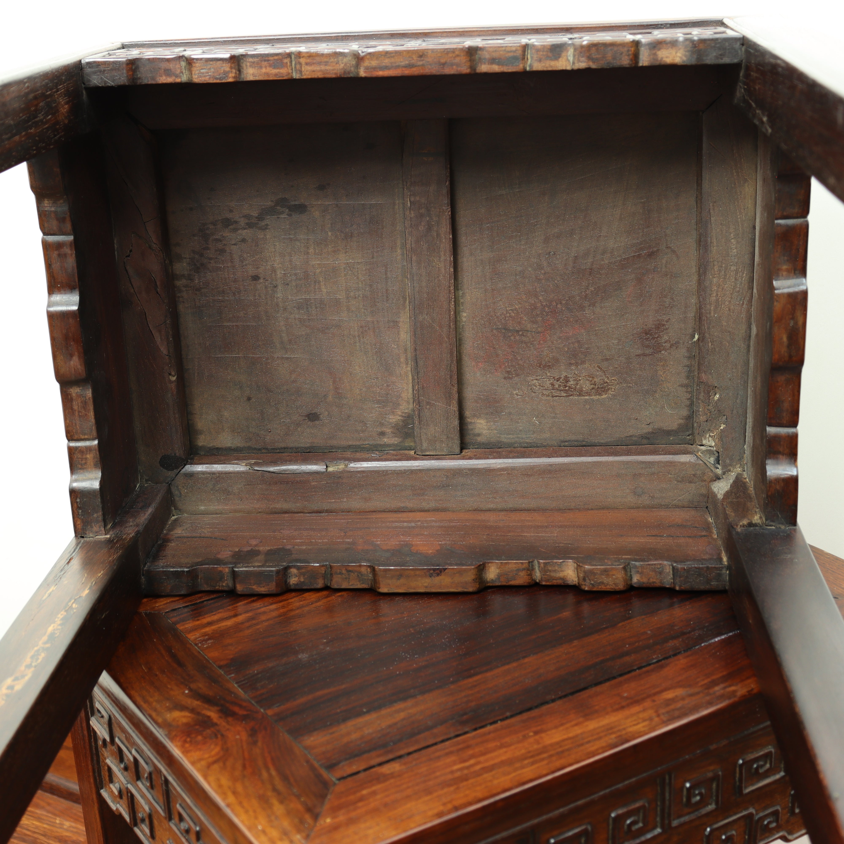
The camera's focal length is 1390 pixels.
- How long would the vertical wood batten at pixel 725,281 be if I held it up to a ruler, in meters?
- About 0.266 m, I think.
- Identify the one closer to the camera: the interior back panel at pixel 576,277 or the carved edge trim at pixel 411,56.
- The carved edge trim, I think.
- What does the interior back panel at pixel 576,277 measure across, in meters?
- I'd say 0.175 m.
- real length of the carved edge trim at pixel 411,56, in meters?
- My estimate is 0.414 m.
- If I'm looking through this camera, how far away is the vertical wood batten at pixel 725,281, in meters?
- Estimated at 1.004 m.
